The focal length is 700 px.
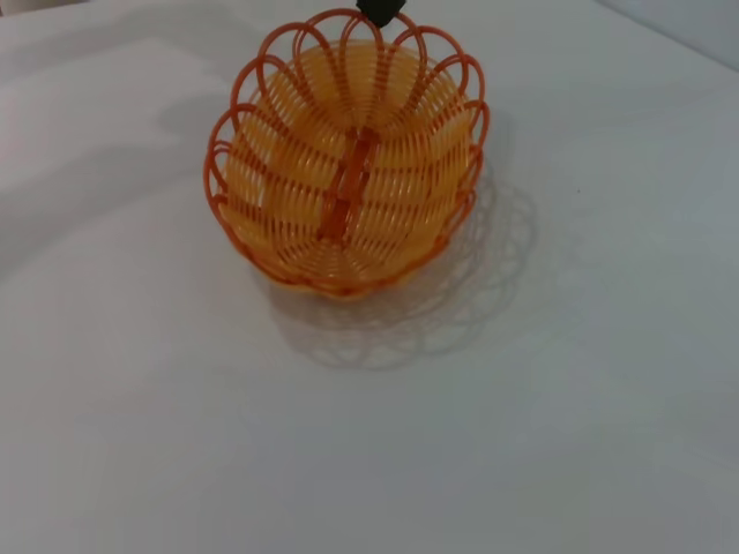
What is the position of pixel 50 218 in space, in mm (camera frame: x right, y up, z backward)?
(-179, 33, -387)

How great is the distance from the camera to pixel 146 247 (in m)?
0.363

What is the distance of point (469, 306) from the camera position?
0.320m

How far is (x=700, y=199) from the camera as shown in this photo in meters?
0.379

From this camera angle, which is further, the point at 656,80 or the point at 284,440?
the point at 656,80

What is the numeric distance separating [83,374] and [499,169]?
0.249 m

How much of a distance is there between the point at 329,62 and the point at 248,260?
141 mm

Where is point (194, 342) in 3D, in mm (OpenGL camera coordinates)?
(-80, -28, -309)

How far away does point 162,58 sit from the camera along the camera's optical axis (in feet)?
1.824

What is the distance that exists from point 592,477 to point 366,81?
25.6cm

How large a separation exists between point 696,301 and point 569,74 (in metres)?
0.245

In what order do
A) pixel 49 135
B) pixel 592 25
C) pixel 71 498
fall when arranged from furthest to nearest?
pixel 592 25 > pixel 49 135 > pixel 71 498

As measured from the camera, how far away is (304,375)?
291 millimetres

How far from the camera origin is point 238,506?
0.245 m

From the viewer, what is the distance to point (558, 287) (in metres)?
0.327

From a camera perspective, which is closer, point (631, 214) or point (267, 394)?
point (267, 394)

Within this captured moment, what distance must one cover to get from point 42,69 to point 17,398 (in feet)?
1.157

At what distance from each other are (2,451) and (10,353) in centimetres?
5.5

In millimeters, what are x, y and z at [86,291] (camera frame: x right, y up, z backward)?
(-140, -6, -338)

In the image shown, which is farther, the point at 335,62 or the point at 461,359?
the point at 335,62

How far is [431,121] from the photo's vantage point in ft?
1.302

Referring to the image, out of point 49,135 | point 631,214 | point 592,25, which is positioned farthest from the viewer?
point 592,25

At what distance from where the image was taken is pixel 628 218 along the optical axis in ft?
1.203
